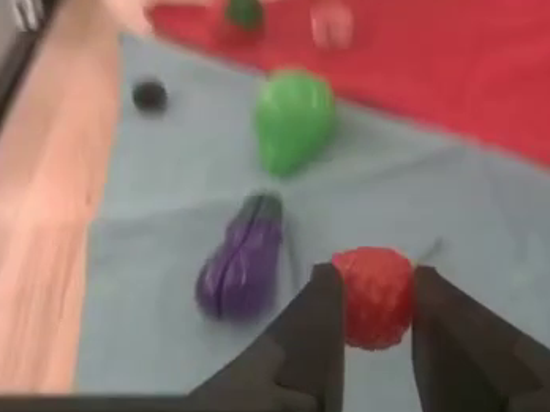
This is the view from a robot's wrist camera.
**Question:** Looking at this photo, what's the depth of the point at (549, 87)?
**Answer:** It's 30.7 cm away.

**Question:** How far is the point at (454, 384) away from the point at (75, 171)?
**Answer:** 33.4 cm or so.

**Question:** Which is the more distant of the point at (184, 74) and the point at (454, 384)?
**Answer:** The point at (184, 74), by depth.

